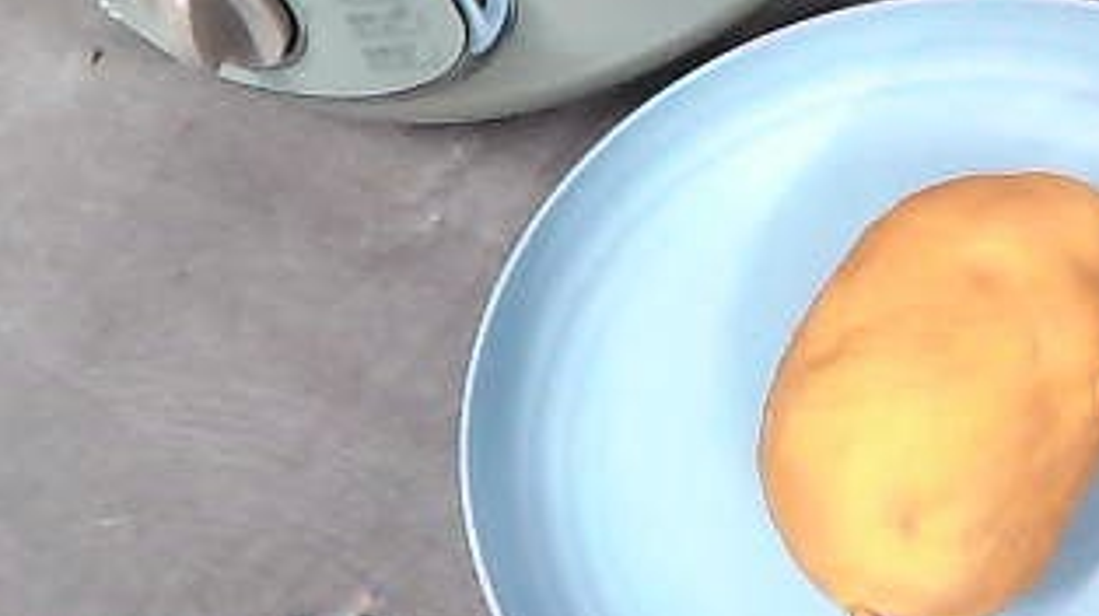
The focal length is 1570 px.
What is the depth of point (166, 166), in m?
0.452
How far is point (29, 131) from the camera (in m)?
0.476
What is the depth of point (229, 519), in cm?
40.1
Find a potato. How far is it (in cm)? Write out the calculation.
Position in the image: (946, 393)
Edges: (841, 603), (1062, 177)
Size in the image = sqrt((1062 - 841)^2 + (603 - 177)^2) = 480 px
Physical size: about 9.2 cm
Distance from the camera = focal length * physical size / size in the image = 1570 * 9.2 / 480 = 30.1 cm
